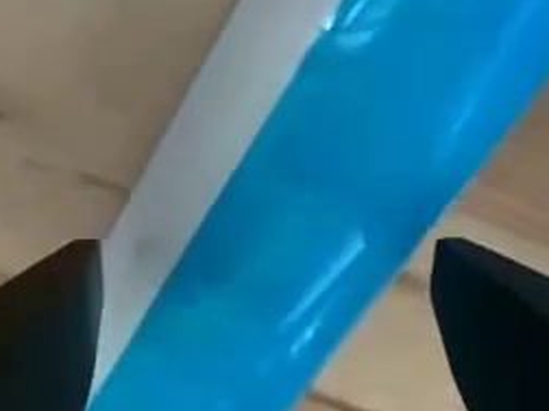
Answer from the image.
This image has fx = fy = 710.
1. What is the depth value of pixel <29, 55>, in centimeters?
~14.2cm.
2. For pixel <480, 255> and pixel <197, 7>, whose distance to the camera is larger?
Pixel <197, 7>.
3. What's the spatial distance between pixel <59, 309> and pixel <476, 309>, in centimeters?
~5.3cm.
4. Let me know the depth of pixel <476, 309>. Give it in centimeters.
~9.6cm.
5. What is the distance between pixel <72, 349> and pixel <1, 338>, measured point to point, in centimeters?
~1.9cm.
